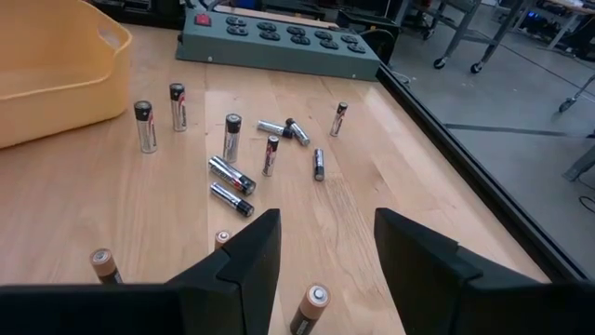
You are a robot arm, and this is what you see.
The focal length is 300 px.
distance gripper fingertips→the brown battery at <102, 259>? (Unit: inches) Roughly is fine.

5 in.

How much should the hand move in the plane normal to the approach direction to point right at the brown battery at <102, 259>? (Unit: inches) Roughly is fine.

Left: 5 in / down: 2 in.

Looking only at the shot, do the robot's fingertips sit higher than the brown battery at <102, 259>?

Yes.

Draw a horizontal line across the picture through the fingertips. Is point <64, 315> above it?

No.

